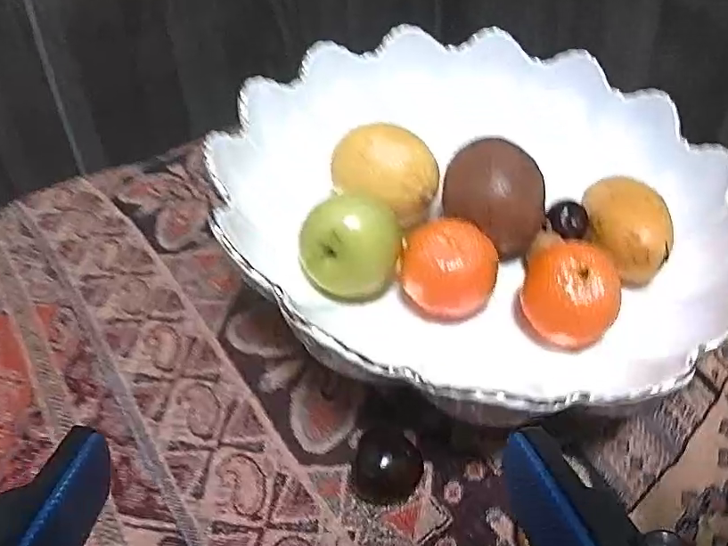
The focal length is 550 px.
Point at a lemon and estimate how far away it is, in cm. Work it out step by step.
Position in the image: (385, 160)
Edge pixels: (338, 141), (434, 195)
Apparent span = √((434 - 338)² + (195 - 141)²) = 110 px
Real span ≈ 5.6 cm
Depth = focal length × real span / apparent span = 550 × 5.6 / 110 = 28.0 cm
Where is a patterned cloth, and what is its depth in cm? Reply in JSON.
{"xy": [134, 356], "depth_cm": 25.6}
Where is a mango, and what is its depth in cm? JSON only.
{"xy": [628, 232], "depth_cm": 23.9}
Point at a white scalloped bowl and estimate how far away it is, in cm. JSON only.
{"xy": [490, 62], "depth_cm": 33.5}
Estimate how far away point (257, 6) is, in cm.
45.8
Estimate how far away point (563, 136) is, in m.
0.322
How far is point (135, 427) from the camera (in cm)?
22.8
